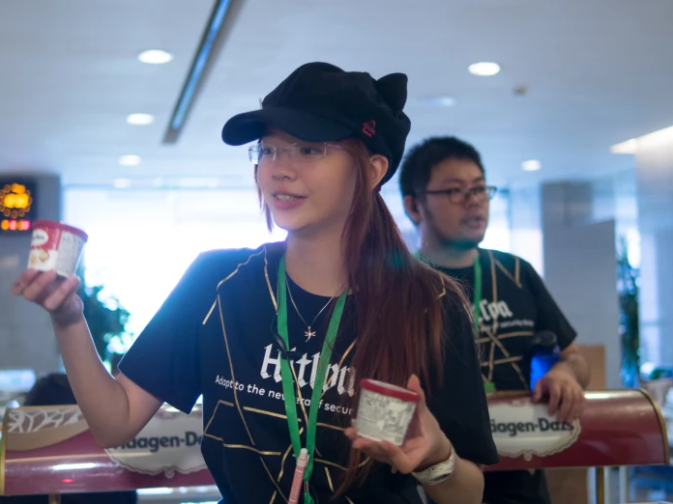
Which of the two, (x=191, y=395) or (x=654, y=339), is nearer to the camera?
(x=191, y=395)

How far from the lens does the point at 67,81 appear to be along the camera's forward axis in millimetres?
6047

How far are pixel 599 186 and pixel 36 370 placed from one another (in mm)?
7683

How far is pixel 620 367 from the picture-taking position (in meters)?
10.8

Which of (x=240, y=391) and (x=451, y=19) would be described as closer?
(x=240, y=391)

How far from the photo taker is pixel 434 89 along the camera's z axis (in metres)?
6.46

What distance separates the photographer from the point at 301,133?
135 centimetres

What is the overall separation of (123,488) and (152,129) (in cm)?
635

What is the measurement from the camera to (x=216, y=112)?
7.06m

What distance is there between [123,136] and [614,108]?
4.56 meters

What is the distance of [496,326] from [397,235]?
808 millimetres

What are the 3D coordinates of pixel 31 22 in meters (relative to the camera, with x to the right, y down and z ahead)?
(-1.75, -1.31, 4.71)

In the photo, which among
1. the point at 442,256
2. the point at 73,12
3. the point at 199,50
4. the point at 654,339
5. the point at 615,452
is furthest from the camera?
the point at 654,339

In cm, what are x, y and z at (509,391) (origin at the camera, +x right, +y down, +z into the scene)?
(43, 35, 210)

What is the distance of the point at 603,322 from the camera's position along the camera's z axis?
11.2m

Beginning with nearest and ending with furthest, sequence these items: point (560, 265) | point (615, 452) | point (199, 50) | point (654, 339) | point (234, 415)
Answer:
point (234, 415) < point (615, 452) < point (199, 50) < point (654, 339) < point (560, 265)

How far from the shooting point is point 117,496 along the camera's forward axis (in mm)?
2144

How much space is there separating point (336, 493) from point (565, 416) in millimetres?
859

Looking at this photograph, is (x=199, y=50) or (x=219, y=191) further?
(x=219, y=191)

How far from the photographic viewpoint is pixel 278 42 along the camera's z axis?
17.1 feet

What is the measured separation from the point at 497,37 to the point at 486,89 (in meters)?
1.36

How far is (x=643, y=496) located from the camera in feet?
20.0

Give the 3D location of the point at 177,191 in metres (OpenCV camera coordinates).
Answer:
(-2.16, -0.82, 11.21)
